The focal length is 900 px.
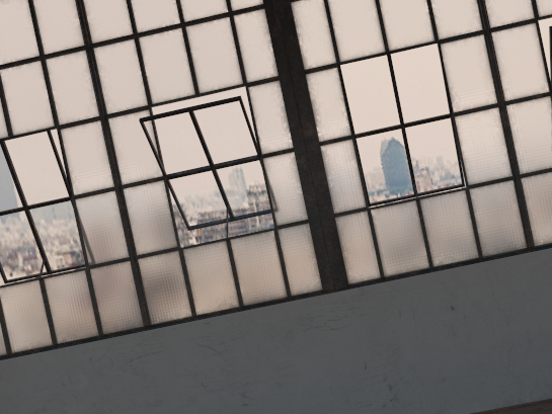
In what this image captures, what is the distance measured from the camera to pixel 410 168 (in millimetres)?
5577

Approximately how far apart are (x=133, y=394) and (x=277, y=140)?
71.5 inches

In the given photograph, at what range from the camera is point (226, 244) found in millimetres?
5635

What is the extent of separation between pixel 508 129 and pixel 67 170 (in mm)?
2752

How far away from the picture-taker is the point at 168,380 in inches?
219

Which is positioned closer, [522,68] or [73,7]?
[522,68]

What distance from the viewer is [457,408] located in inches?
209

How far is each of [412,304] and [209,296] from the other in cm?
127

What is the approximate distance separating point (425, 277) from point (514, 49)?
1482 millimetres

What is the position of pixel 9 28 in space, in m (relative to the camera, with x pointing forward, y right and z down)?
(5.91, -1.67, -1.11)

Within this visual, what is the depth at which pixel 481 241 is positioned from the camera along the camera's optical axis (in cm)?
541

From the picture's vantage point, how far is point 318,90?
221 inches

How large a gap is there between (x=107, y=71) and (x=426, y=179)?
2.11m

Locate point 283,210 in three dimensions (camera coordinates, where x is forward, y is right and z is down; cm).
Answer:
(560, 5, 2)

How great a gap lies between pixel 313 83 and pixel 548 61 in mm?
10148

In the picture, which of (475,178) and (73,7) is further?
(73,7)

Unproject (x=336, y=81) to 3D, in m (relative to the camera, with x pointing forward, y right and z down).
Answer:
(5.59, 0.38, -0.77)

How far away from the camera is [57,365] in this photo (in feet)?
18.6

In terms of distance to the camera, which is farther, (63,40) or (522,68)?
(63,40)

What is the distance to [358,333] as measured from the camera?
213 inches

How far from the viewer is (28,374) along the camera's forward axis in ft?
18.7
